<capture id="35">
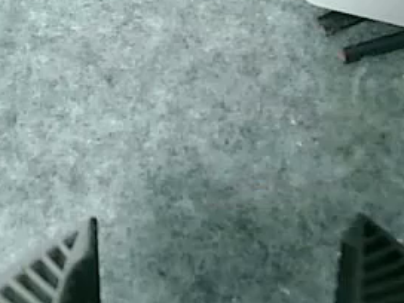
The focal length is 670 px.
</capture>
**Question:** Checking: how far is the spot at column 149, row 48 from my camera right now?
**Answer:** 163 mm.

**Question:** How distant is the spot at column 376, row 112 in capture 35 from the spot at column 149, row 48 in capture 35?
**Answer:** 56 mm.

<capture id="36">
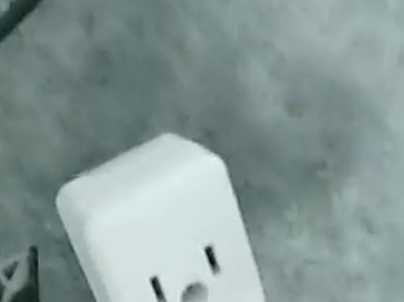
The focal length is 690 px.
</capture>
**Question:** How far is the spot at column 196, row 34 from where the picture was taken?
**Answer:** 155 mm.

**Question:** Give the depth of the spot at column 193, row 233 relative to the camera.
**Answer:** 132 mm.

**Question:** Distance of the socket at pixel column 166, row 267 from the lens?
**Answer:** 130 mm.

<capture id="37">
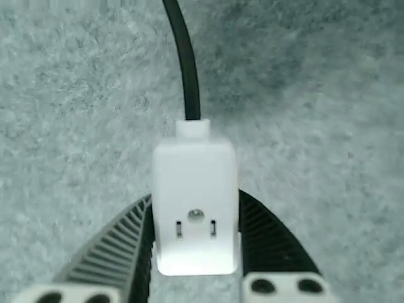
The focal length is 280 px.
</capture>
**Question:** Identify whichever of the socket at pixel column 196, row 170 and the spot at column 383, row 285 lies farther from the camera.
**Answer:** The spot at column 383, row 285.

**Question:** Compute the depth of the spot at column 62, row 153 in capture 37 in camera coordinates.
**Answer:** 194 mm.

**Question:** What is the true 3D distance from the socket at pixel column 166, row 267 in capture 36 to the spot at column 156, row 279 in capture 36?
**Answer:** 3 mm.

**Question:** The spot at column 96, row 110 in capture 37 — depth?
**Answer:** 182 mm.

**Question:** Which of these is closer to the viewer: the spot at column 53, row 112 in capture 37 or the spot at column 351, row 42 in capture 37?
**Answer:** The spot at column 351, row 42 in capture 37.

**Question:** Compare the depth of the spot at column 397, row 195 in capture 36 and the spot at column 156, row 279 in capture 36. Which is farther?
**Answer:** The spot at column 397, row 195 in capture 36.

